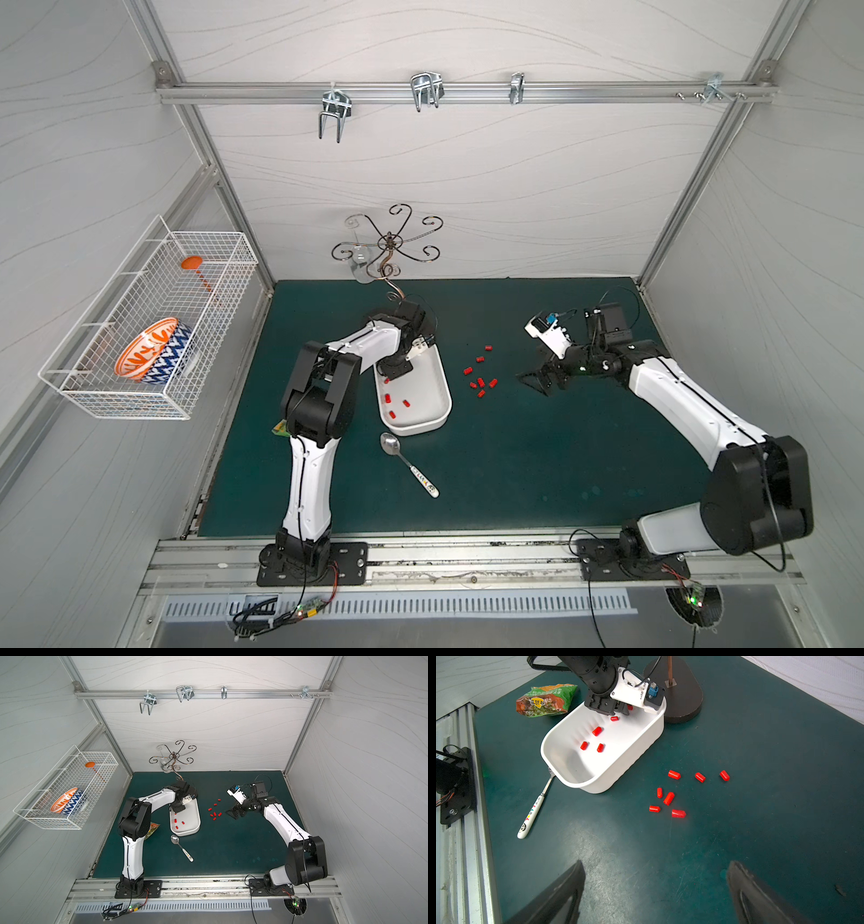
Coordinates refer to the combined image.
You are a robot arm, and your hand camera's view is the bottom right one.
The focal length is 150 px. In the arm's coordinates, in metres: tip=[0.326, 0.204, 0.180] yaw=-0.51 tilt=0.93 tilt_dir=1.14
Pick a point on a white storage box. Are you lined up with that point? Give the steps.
White storage box: pixel (621, 767)
Going straight down, the gripper lands at: (664, 869)
Gap right in the image ≈ -0.079 m
Gap up in the image ≈ 0.169 m
Image right, in the arm's axes = (cos(yaw), sin(yaw)) = (cos(-0.51), sin(-0.51)) = (0.873, -0.488)
Image up, in the arm's axes = (-sin(yaw), cos(yaw)) = (0.488, 0.873)
Move = gap right * image right + gap up * image up = -0.079 * (0.873, -0.488) + 0.169 * (0.488, 0.873) = (0.014, 0.186) m
Goal = tip + move = (0.326, 0.204) + (0.014, 0.186) = (0.340, 0.390) m
Length of the move = sqrt(0.014^2 + 0.186^2) = 0.187 m
Lined up (within 0.02 m)? 0.187 >= 0.02, so no
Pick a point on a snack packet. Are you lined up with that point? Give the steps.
Snack packet: pixel (546, 700)
Going straight down, the gripper lands at: (664, 869)
Gap right in the image ≈ -0.274 m
Gap up in the image ≈ 0.341 m
Image right, in the arm's axes = (cos(yaw), sin(yaw)) = (cos(-0.51), sin(-0.51)) = (0.873, -0.488)
Image up, in the arm's axes = (-sin(yaw), cos(yaw)) = (0.488, 0.873)
Move = gap right * image right + gap up * image up = -0.274 * (0.873, -0.488) + 0.341 * (0.488, 0.873) = (-0.073, 0.431) m
Goal = tip + move = (0.326, 0.204) + (-0.073, 0.431) = (0.253, 0.635) m
Length of the move = sqrt((-0.073)^2 + 0.431^2) = 0.437 m
Lined up (within 0.02 m)? 0.437 >= 0.02, so no
